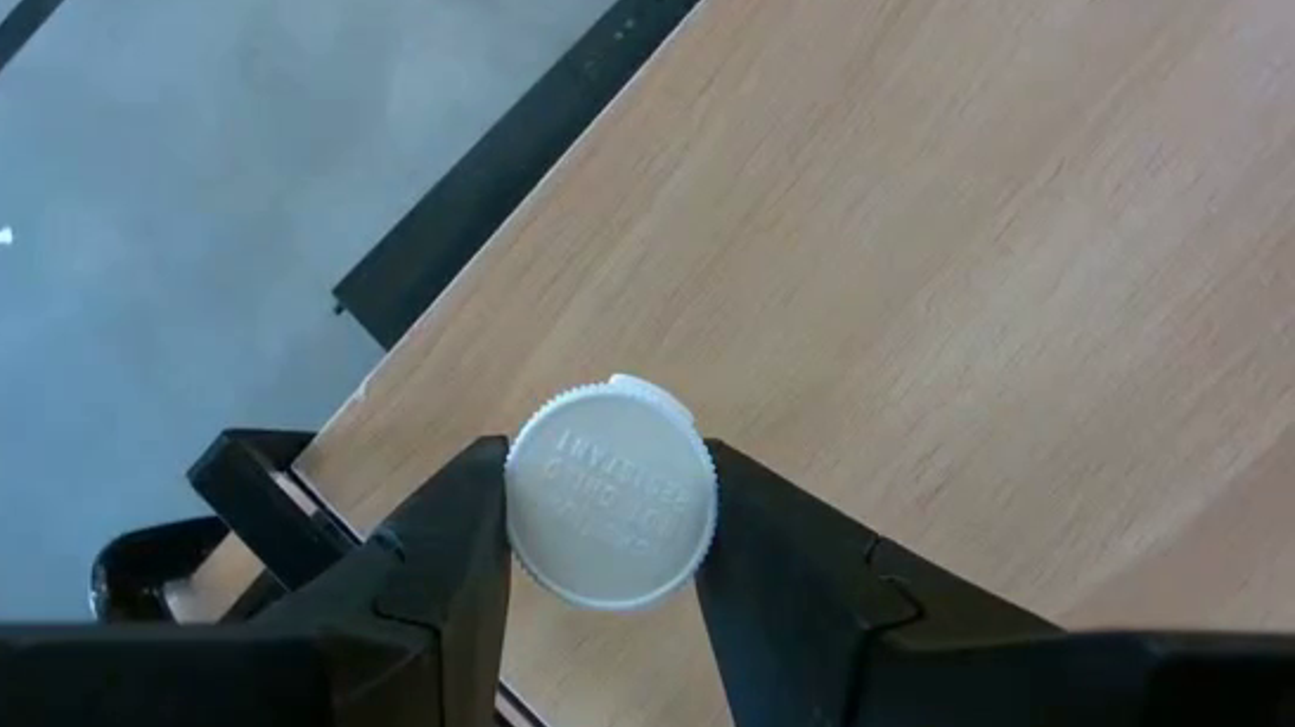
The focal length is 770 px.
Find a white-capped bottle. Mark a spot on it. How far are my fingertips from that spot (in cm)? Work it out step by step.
Where the fingertips would meet: pixel (614, 477), depth ≈ 11.0 cm
White-capped bottle: pixel (607, 498), depth ≈ 8.9 cm
Ahead = object depth - fingertip depth = 8.9 - 11.0 = -2.1 cm
Right of the fingertips ≈ -0.3 cm
Down from the fingertips ≈ -0.1 cm
Total distance = √(ahead² + right² + down²) = √((-2.1)² + (-0.3)² + (-0.1)²) = 2.1 cm
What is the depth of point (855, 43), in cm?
15.5
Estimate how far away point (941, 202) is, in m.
0.148
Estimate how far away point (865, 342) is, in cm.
14.6
